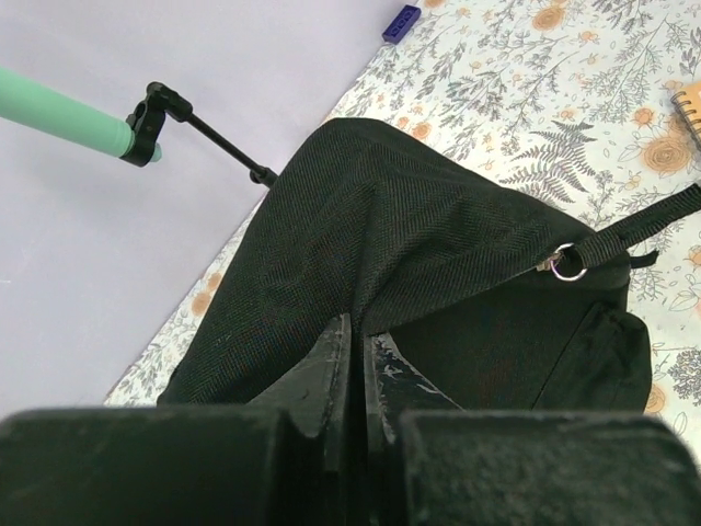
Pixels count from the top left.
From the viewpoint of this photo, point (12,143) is 521 mm away.
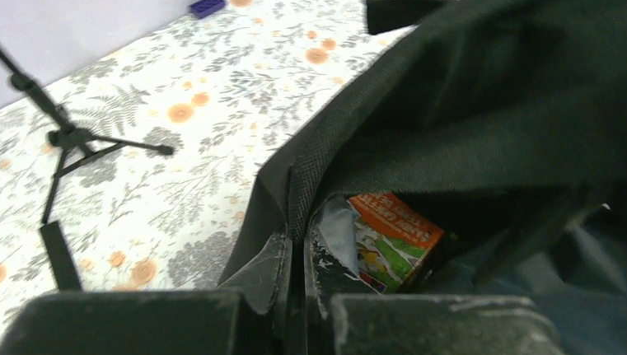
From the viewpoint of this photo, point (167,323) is 32 mm away.
